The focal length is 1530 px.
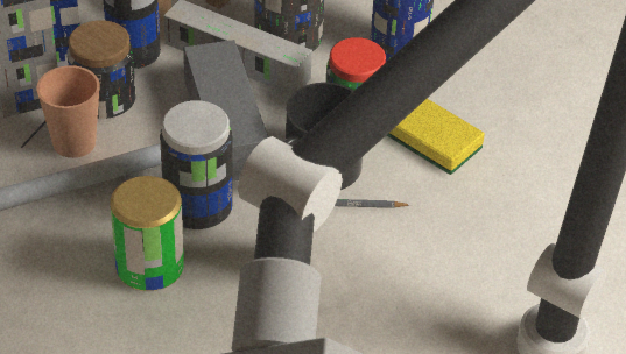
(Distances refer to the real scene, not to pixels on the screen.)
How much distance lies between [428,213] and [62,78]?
1.472 feet

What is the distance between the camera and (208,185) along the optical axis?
165.1cm

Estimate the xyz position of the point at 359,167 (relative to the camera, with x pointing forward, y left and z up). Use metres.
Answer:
(1.761, -0.054, 0.011)

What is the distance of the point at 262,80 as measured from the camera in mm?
1874

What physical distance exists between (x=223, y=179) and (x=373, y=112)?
522mm

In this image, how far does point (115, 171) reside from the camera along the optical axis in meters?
1.740

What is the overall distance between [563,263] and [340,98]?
0.383 metres

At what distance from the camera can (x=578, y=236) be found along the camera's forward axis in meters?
1.469

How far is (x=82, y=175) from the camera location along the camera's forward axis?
5.664ft

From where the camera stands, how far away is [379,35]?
1872mm

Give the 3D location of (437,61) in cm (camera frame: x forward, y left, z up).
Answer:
(116.8, -9.5, 8.8)

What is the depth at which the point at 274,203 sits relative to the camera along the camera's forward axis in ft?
3.775

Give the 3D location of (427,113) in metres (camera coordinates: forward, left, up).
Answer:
(1.813, -0.135, 0.075)

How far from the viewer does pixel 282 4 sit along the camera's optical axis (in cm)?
184.1

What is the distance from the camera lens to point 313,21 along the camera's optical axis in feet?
6.152
